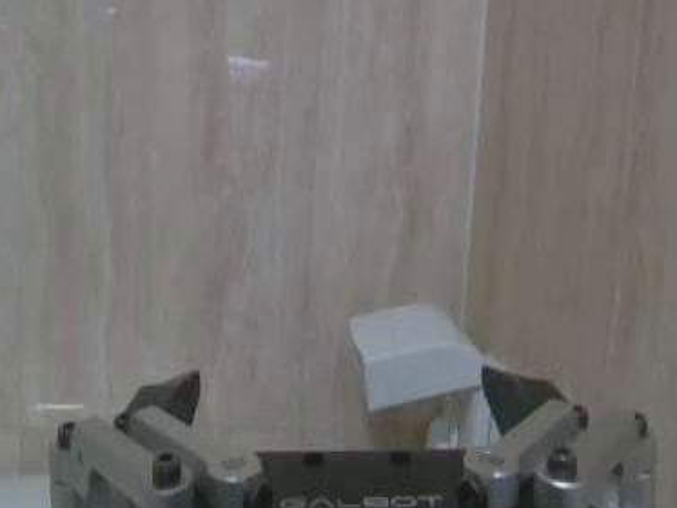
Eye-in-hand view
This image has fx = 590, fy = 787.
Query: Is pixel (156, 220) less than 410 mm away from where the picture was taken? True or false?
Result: False.
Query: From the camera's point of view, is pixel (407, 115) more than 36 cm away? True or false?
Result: True.
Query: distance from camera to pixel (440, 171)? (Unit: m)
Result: 0.561 m.
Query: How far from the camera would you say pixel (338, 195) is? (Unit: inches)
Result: 21.7 in.
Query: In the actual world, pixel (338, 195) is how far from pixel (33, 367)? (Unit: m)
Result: 0.301 m.
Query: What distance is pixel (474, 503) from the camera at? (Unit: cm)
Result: 12.5 cm.
